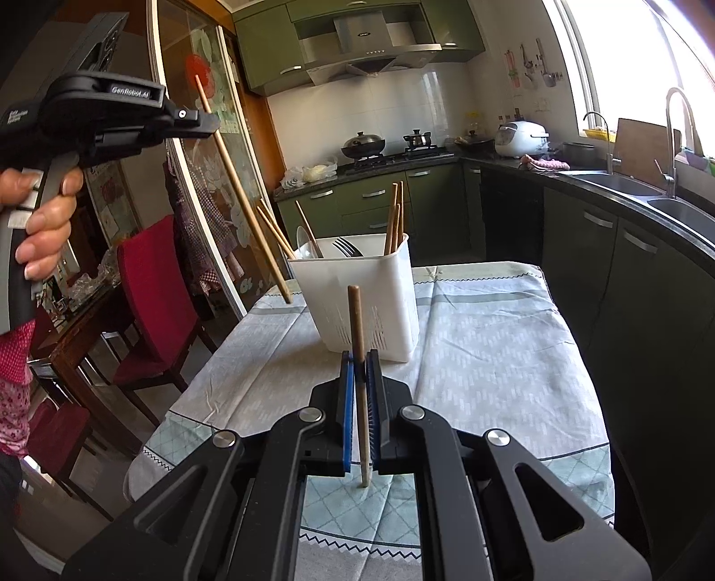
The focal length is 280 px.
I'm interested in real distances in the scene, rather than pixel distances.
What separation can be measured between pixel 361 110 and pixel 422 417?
2.350m

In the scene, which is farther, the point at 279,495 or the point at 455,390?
the point at 455,390

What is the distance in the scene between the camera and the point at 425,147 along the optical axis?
177.8 centimetres

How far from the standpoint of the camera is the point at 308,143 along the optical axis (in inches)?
78.81

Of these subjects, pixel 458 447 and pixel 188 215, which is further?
pixel 188 215

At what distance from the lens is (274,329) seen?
0.501 m

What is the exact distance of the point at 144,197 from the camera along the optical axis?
2.142m

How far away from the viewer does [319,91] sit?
1.773 m

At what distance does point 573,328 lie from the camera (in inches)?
32.39

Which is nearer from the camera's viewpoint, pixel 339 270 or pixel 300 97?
pixel 339 270

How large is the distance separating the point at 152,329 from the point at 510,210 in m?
1.708

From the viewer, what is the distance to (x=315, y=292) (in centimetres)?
34.3

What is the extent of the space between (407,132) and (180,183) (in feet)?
5.999

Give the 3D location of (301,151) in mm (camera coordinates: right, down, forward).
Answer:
(-440, -1187, 2030)

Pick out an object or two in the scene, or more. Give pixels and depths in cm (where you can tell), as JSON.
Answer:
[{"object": "tabletop", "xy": [492, 357], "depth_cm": 31.8}, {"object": "brown chopstick", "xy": [355, 322]}, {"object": "white utensil holder", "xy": [371, 299], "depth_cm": 30.9}, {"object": "wooden chopstick", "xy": [246, 210]}, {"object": "fork", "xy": [347, 247], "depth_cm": 35.0}]

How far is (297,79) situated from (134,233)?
237.6 centimetres

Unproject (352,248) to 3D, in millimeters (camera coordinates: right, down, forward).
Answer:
(-3, -59, 347)

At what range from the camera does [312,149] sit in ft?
6.639
